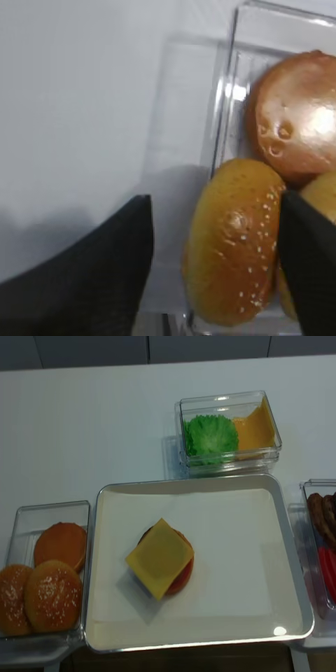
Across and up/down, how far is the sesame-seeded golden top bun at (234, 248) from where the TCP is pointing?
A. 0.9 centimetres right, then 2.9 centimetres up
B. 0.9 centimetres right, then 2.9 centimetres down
B.
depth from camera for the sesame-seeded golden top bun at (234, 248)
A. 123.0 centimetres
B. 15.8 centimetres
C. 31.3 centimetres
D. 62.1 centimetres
B.
